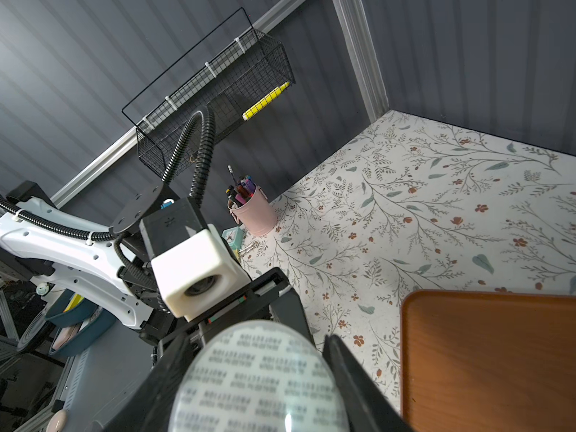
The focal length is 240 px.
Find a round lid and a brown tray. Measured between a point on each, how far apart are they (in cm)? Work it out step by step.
Round lid: pixel (259, 381), depth: about 6.8 cm
Brown tray: pixel (511, 360), depth: about 27.8 cm
Gap across the image: about 31.0 cm
Depth gap = 27.8 - 6.8 = 21.0 cm
Straight-line distance = sqrt(gap across the image^2 + depth gap^2) = sqrt(31.0^2 + 21.0^2) = 37.4 cm
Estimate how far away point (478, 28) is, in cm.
40.2
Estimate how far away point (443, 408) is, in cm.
28.6
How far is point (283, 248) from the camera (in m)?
0.608
